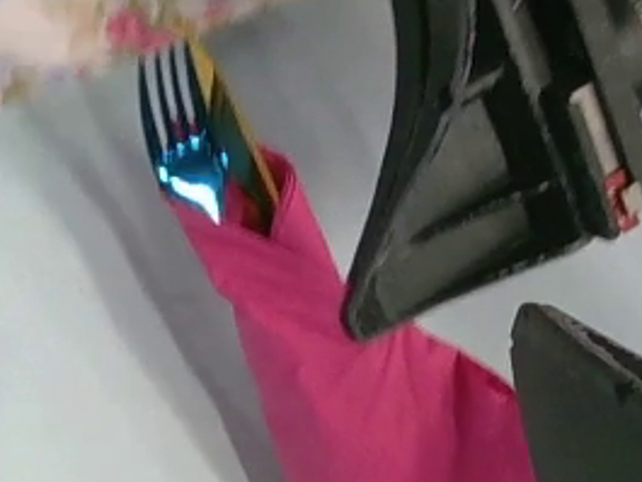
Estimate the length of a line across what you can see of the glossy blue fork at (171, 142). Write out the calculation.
Physical size: about 2.0 cm
Edge pixels: (148, 151), (208, 130)
Size in the image = sqrt((208 - 148)^2 + (151 - 130)^2) = 64 px
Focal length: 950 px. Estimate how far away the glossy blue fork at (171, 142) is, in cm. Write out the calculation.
Distance from the camera = focal length * physical size / size in the image = 950 * 2.0 / 64 = 29.7 cm
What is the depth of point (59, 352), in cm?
31.6
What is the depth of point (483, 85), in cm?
28.9
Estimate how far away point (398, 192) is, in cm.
30.0
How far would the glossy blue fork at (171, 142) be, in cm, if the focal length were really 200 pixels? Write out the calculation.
Distance from the camera = focal length * physical size / size in the image = 200 * 2.0 / 64 = 6.2 cm
